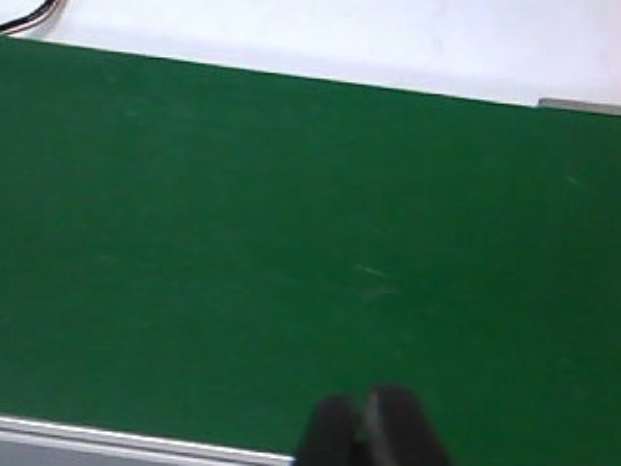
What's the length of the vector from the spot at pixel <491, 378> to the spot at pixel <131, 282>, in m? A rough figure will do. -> 0.12 metres
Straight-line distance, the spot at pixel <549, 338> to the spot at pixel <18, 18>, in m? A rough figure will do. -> 0.30 metres
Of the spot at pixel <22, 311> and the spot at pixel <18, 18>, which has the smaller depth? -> the spot at pixel <22, 311>
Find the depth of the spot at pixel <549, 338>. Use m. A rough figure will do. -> 0.30 metres
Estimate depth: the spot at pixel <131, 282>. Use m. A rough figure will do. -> 0.31 metres
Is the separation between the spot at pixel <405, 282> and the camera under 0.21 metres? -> no
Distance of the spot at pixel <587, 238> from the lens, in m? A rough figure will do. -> 0.32 metres
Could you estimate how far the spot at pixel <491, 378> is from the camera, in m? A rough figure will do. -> 0.29 metres
